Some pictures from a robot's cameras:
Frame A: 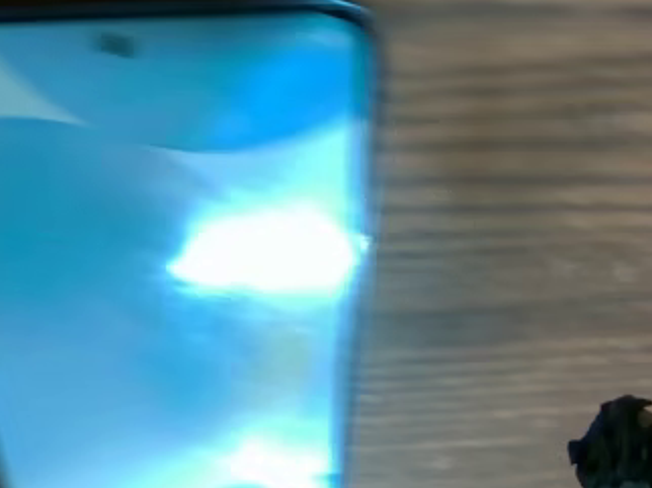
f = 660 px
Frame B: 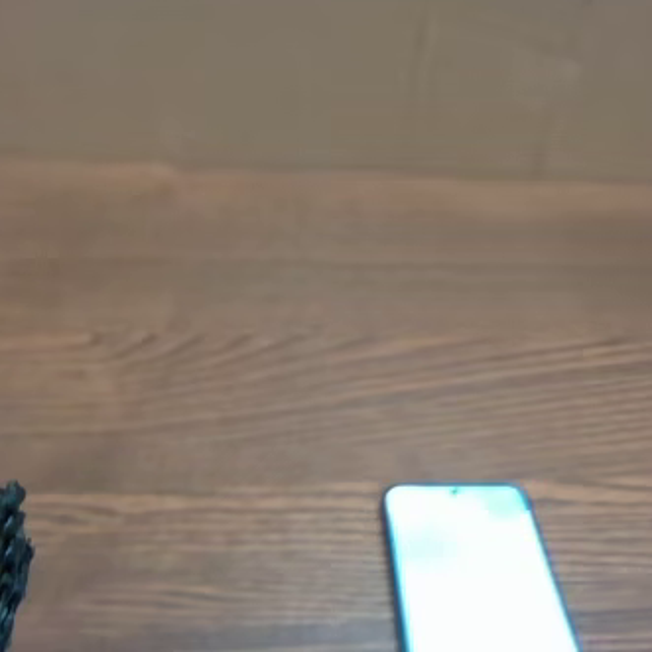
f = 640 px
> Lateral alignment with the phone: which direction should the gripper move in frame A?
Left.
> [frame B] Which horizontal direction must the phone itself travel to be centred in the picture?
Left.
